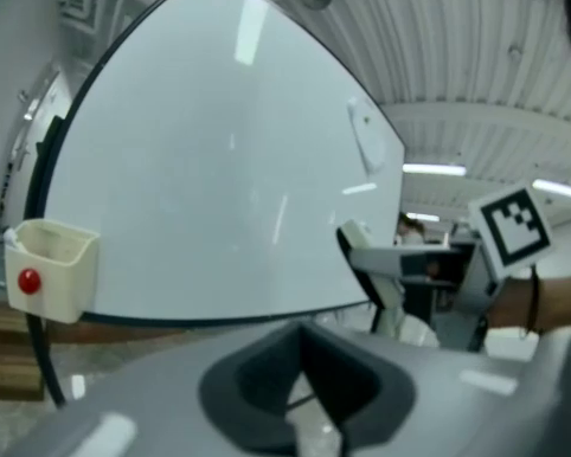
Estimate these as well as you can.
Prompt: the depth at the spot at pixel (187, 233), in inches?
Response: Around 13 inches

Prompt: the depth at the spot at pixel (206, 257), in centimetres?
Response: Around 34 centimetres

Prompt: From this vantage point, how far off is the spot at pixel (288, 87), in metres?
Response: Around 0.41 metres

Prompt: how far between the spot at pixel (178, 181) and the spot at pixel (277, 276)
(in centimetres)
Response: Around 31 centimetres

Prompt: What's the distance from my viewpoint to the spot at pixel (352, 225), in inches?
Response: Around 8 inches

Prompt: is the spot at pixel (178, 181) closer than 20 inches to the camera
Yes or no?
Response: Yes

